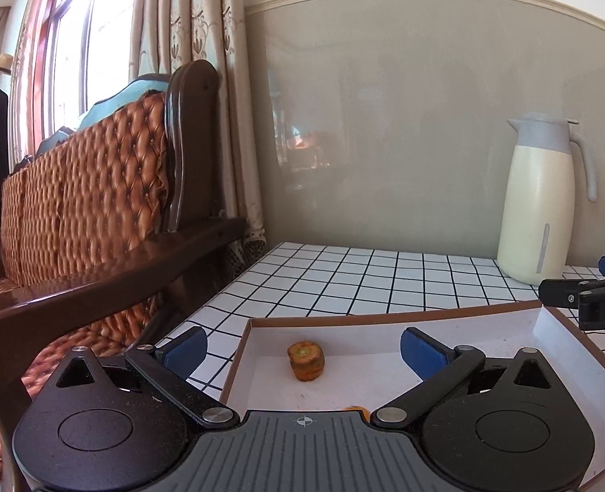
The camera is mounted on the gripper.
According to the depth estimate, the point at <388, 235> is 595 millimeters from the camera.
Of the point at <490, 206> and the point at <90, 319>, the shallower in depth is the point at <90, 319>.
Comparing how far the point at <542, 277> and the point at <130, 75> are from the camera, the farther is the point at <130, 75>.
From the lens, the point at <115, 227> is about 535 millimeters away.
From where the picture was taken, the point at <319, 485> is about 39 millimeters away.
